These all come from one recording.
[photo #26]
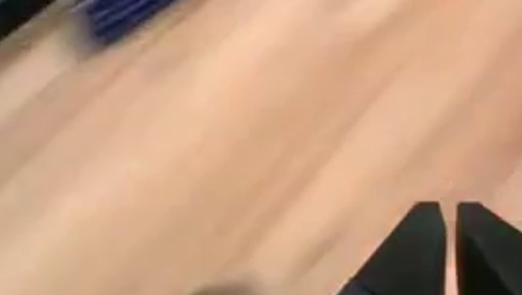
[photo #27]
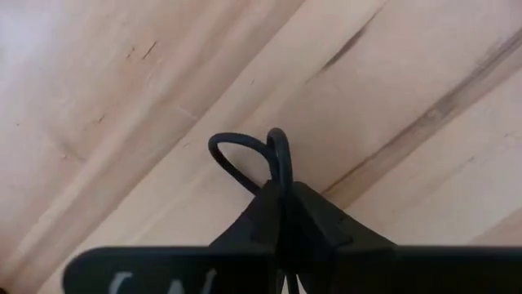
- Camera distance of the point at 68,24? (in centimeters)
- 9.9 centimetres
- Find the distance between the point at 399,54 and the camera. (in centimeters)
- 8.8 centimetres
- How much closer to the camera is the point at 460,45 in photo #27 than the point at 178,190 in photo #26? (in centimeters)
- 20.5 centimetres
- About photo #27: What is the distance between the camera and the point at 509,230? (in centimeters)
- 9.7 centimetres
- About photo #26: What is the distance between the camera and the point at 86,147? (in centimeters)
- 30.8 centimetres
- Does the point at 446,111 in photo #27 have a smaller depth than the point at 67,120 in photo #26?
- yes
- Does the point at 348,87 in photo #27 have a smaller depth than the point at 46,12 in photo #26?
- yes
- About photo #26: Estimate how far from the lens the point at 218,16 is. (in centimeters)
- 33.6 centimetres
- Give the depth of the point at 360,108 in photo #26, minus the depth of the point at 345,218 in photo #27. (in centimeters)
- 22.1 centimetres
